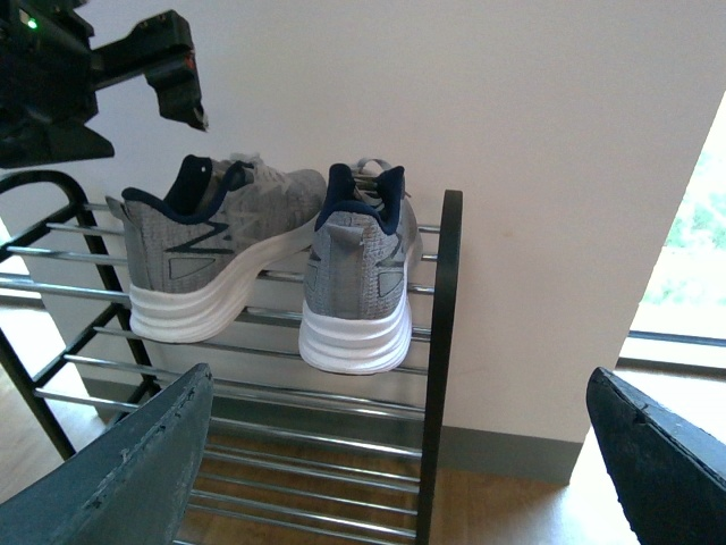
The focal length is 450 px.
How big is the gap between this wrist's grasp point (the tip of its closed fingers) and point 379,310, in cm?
22.2

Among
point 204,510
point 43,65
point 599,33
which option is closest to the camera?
point 43,65

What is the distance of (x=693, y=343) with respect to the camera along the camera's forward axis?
3.479 ft

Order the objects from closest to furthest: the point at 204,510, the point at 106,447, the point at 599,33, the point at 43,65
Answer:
the point at 106,447, the point at 43,65, the point at 599,33, the point at 204,510

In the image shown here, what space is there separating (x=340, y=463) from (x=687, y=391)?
2.502 feet

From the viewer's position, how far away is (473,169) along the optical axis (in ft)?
1.709

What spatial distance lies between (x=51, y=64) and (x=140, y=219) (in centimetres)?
10.2

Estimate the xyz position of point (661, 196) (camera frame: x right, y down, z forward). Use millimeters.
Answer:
(340, -92, 510)

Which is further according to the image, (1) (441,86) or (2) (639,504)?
(1) (441,86)

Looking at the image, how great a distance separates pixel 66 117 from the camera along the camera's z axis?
261 millimetres

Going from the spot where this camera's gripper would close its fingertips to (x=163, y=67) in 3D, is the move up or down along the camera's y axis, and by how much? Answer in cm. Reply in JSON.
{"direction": "up", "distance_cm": 15.2}

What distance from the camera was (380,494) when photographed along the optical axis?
2.587ft

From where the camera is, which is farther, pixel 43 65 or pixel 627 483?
pixel 43 65

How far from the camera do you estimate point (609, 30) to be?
433mm

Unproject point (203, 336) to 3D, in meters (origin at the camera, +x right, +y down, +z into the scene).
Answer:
(-0.123, 0.045, 0.346)

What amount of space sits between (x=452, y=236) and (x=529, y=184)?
0.262 meters

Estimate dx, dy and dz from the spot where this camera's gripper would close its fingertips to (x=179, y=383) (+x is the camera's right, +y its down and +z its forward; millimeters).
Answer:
(-44, -2, -12)

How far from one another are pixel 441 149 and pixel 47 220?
0.475 metres

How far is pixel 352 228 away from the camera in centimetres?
30.6

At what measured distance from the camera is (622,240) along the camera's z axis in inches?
21.33

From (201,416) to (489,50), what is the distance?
0.476 m

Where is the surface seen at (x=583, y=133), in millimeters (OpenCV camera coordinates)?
(239, -157, 486)

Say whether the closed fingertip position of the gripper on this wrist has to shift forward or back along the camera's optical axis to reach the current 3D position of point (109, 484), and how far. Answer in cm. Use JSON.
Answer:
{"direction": "back", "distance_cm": 3.6}

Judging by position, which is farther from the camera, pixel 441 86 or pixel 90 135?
pixel 441 86

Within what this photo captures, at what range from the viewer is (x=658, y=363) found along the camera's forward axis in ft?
3.436

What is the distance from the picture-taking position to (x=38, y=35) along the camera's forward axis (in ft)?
0.765

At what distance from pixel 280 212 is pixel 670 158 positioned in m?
0.427
